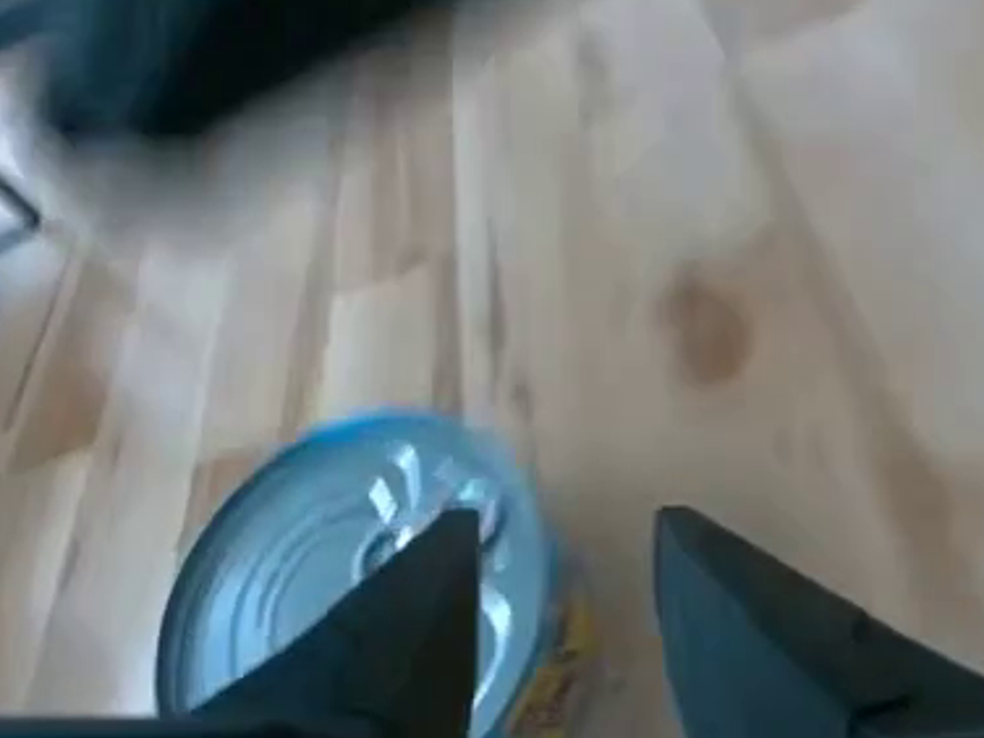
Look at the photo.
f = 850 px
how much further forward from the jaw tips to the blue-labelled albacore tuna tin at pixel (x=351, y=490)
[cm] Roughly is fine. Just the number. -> 6
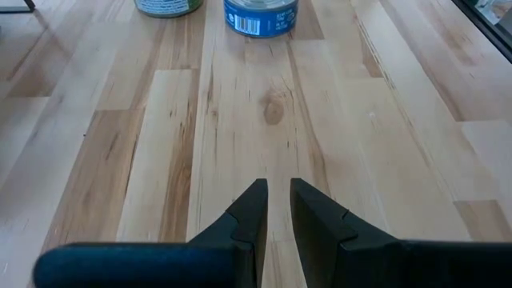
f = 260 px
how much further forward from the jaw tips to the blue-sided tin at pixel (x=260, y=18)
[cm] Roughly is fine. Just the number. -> 20
